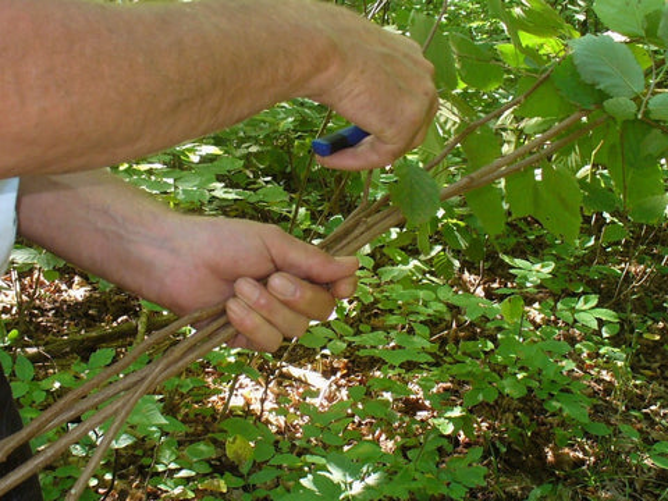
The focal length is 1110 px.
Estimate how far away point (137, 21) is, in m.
0.559
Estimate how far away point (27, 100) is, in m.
0.532
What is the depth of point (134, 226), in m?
0.770
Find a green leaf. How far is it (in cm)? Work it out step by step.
Position in the image: (487, 194)
Endpoints: (478, 130), (491, 234)
Apparent size = sqrt((491 - 478)^2 + (234 - 130)^2) = 105 px
Physical size: about 8.5 cm
Distance = focal length * physical size / apparent size = 1110 * 8.5 / 105 = 89.9 cm
